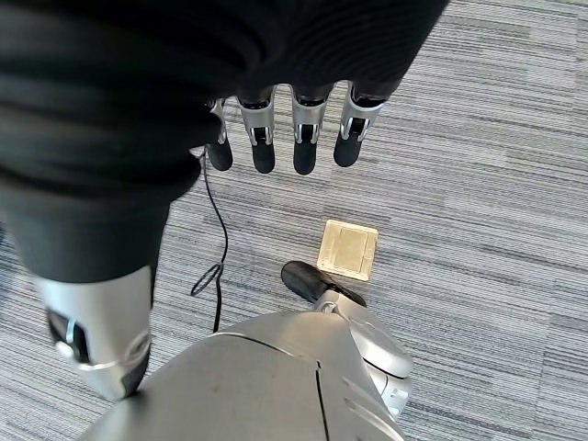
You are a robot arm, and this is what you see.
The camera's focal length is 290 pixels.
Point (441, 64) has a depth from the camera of 61.2cm.
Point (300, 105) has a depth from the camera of 13.8cm.
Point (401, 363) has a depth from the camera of 40.1cm.
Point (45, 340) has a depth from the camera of 64.1cm.
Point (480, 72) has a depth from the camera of 60.4cm.
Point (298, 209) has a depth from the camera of 61.2cm.
